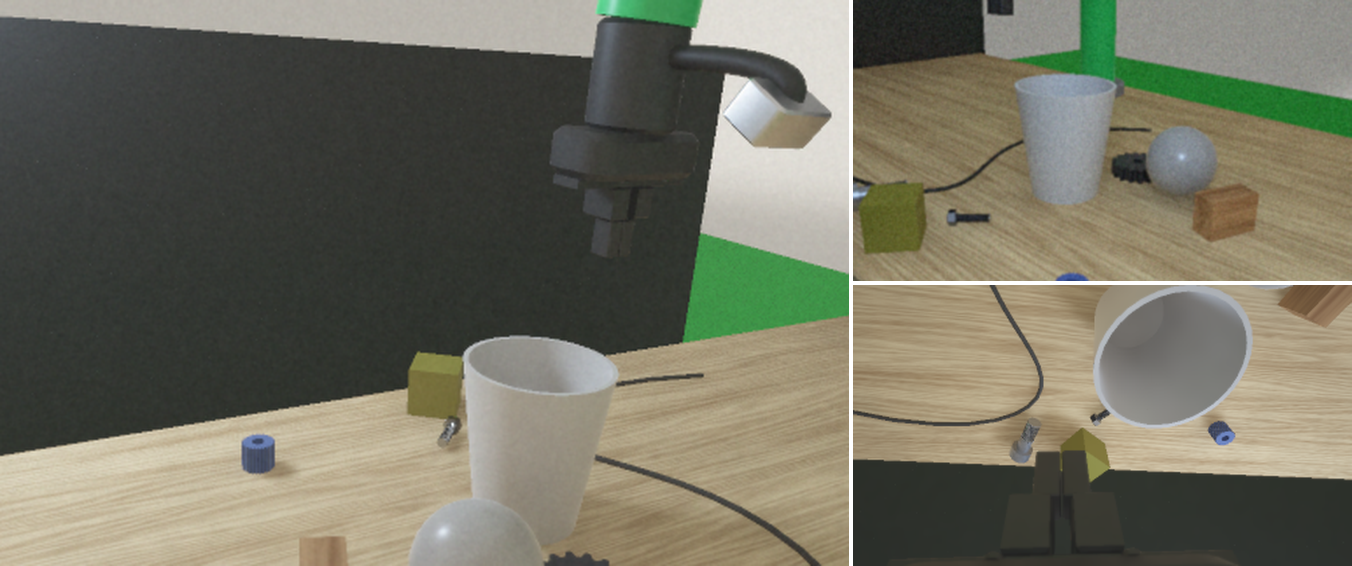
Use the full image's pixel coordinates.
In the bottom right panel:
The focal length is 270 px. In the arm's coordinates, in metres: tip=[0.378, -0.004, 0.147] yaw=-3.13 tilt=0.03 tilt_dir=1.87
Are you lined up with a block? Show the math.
Block: pixel (1331, 289)
Going straight down, the gripper lands at: (1057, 333)
Offset right in the picture: about 0.208 m
Offset up in the picture: about 0.043 m
Picture right, in the arm's axes = (cos(yaw), sin(yaw)) = (cos(-3.13), sin(-3.13)) = (-1.000, -0.012)
Picture up, in the arm's axes = (-sin(yaw), cos(yaw)) = (0.012, -1.000)
Move = offset right * picture right + offset up * picture up = 0.208 * (-1.000, -0.012) + 0.043 * (0.012, -1.000) = (-0.207, -0.045) m
New position = tip + move = (0.378, -0.004) + (-0.207, -0.045) = (0.171, -0.049) m
Length of the move = sqrt((-0.207)^2 + (-0.045)^2) = 0.212 m
Lined up (within 0.02 m)? 0.212 >= 0.02, so no
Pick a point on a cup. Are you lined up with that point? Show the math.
Cup: pixel (1167, 349)
Going straight down, the gripper lands at: (1057, 333)
Offset right in the picture: about 0.093 m
Offset up in the picture: about -0.004 m
Picture right, in the arm's axes = (cos(yaw), sin(yaw)) = (cos(-3.13), sin(-3.13)) = (-1.000, -0.012)
Picture up, in the arm's axes = (-sin(yaw), cos(yaw)) = (0.012, -1.000)
Move = offset right * picture right + offset up * picture up = 0.093 * (-1.000, -0.012) + (-0.004) * (0.012, -1.000) = (-0.093, 0.003) m
New position = tip + move = (0.378, -0.004) + (-0.093, 0.003) = (0.285, -0.001) m
Length of the move = sqrt((-0.093)^2 + 0.003^2) = 0.093 m
Lined up (within 0.02 m)? 0.093 >= 0.02, so no
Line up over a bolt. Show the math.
Bolt: pixel (1098, 417)
Going straight down, the gripper lands at: (1057, 333)
Offset right in the picture: about 0.044 m
Offset up in the picture: about -0.093 m
Picture right, in the arm's axes = (cos(yaw), sin(yaw)) = (cos(-3.13), sin(-3.13)) = (-1.000, -0.012)
Picture up, in the arm's axes = (-sin(yaw), cos(yaw)) = (0.012, -1.000)
Move = offset right * picture right + offset up * picture up = 0.044 * (-1.000, -0.012) + (-0.093) * (0.012, -1.000) = (-0.045, 0.092) m
New position = tip + move = (0.378, -0.004) + (-0.045, 0.092) = (0.333, 0.088) m
Length of the move = sqrt((-0.045)^2 + 0.092^2) = 0.102 m
Lined up already (within 0.02 m)? 0.102 >= 0.02, so no
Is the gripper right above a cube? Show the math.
Cube: pixel (1092, 449)
Going straight down, the gripper lands at: (1057, 333)
Offset right in the picture: about 0.036 m
Offset up in the picture: about -0.120 m
Picture right, in the arm's axes = (cos(yaw), sin(yaw)) = (cos(-3.13), sin(-3.13)) = (-1.000, -0.012)
Picture up, in the arm's axes = (-sin(yaw), cos(yaw)) = (0.012, -1.000)
Move = offset right * picture right + offset up * picture up = 0.036 * (-1.000, -0.012) + (-0.120) * (0.012, -1.000) = (-0.037, 0.120) m
New position = tip + move = (0.378, -0.004) + (-0.037, 0.120) = (0.341, 0.116) m
Length of the move = sqrt((-0.037)^2 + 0.120^2) = 0.126 m
Lined up (within 0.02 m)? 0.126 >= 0.02, so no
